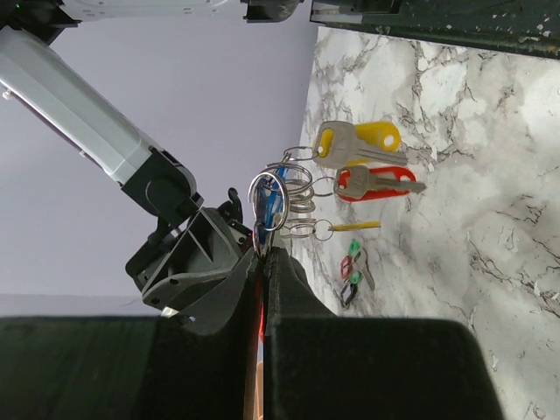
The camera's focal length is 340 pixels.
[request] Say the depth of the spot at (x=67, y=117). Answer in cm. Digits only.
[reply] 33.8
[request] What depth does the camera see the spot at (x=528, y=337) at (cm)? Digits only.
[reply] 16.9
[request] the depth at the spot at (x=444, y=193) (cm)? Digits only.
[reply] 24.3
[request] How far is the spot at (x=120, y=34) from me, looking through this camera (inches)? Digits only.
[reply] 25.8
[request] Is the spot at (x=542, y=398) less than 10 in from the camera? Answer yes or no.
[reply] yes
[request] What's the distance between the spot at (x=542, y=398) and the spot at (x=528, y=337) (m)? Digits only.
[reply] 0.027
